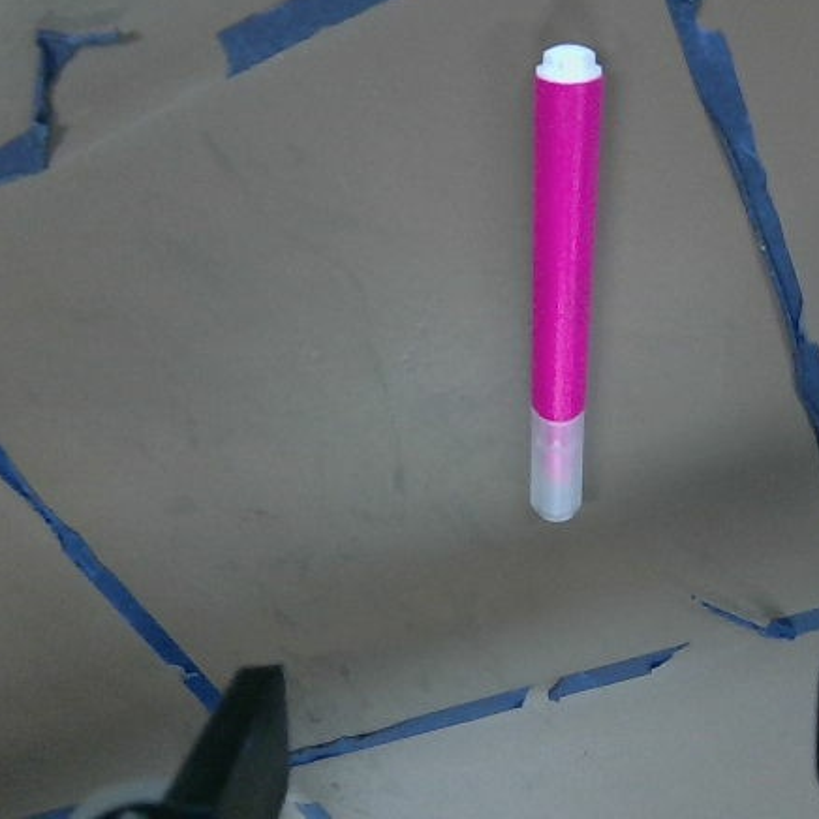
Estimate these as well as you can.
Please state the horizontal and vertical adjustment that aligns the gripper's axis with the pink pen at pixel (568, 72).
0.7 cm right, 12.2 cm up
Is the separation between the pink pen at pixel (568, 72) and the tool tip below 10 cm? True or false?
false
